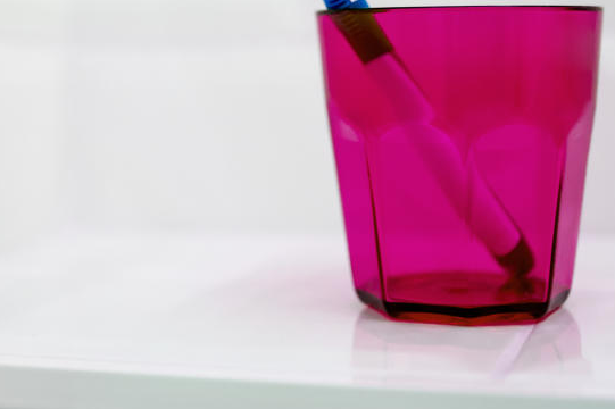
true length of the cup rim located at (470, 8) (millimetres): 79
the cup base located at (465, 301) longest dimension (millimetres): 57
the pink plastic tumbler located at (462, 155) grasp width (millimetres): 88
